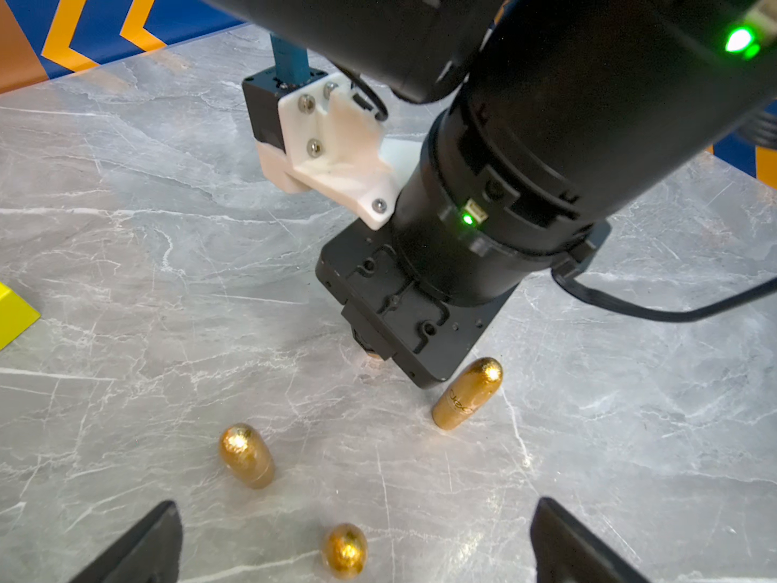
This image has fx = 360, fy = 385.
If I want the jaws centered on the free lipstick vertically in the wrist view, how far up or down do I go?
Viewed through the wrist-mounted camera, the free lipstick is displaced vertically from the gripper's boresight by 1.7 inches down.
What's the forward offset of the free lipstick from the fingertips along the tool axis?
Along the tool axis, the free lipstick sits beyond the tool tip by 0.7 inches.
how far left-right is the free lipstick relative to the hand
The lateral offset of the free lipstick from the gripper fingertips is 0.2 inches left.
